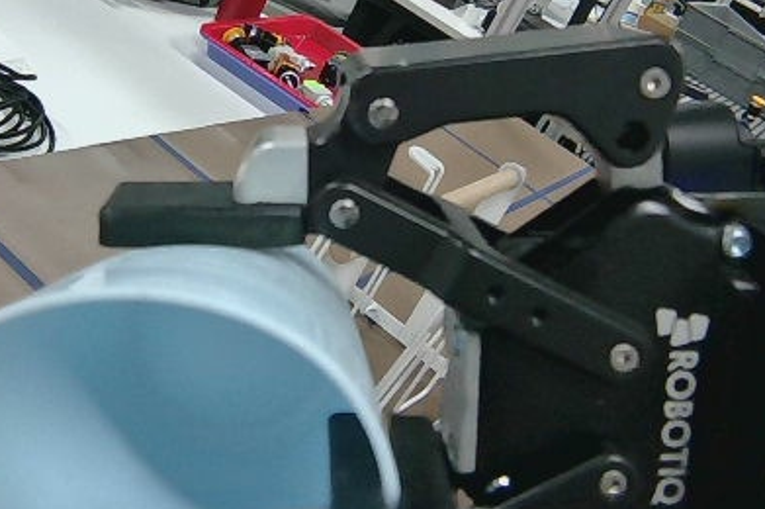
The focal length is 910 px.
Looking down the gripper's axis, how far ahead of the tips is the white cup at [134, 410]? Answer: about 3.3 cm
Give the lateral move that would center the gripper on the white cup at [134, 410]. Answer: left 5.3 cm
